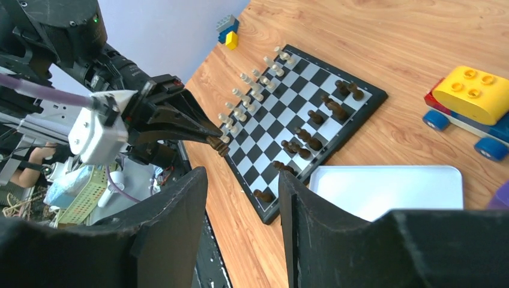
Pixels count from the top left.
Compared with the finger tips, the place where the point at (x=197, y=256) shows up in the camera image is lower.
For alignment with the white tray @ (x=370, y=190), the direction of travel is right.
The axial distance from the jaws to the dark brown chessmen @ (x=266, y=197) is 126 millimeters.
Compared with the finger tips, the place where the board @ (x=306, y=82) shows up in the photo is higher.
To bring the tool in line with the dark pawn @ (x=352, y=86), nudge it right.
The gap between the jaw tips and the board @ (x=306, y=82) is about 387 millimeters.
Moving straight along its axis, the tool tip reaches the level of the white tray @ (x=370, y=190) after 93 millimeters.
